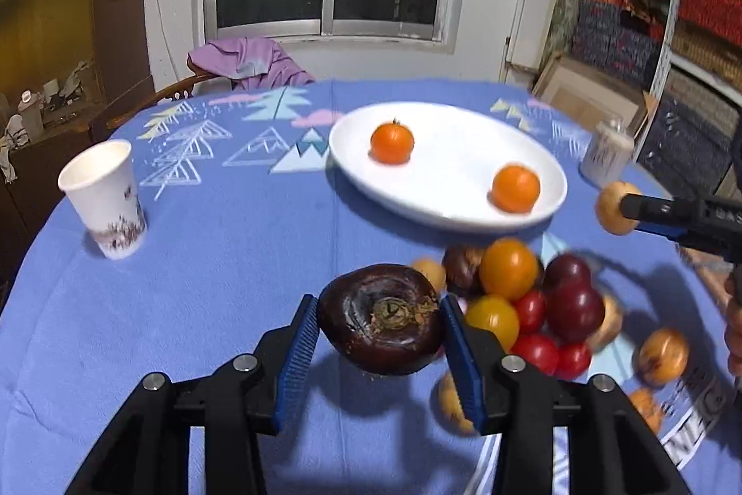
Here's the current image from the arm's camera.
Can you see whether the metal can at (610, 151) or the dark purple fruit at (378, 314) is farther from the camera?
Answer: The metal can.
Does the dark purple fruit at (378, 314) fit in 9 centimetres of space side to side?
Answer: Yes.
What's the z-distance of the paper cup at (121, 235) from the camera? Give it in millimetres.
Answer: 200 millimetres.
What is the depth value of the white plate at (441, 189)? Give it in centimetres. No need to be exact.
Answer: 31 centimetres.
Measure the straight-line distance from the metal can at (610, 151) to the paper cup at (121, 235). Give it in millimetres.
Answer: 544 millimetres.
